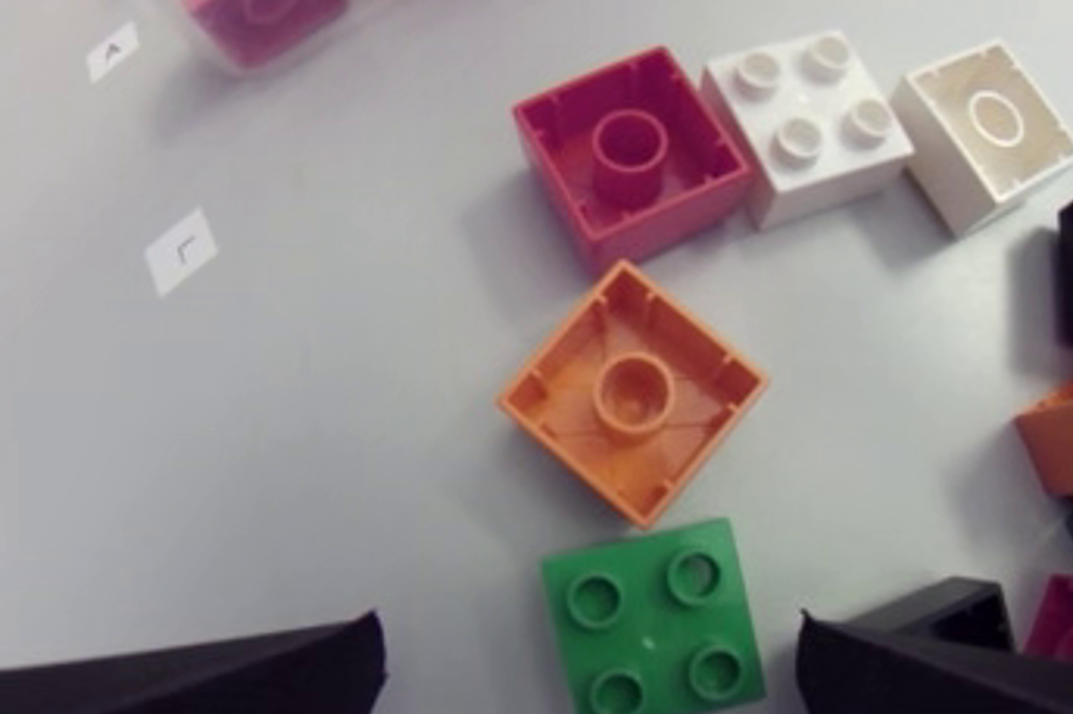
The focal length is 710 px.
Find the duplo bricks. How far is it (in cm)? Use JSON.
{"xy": [650, 628], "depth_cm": 11.1}
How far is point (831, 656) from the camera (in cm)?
10.2
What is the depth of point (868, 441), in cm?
13.1
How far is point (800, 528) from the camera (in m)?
0.130
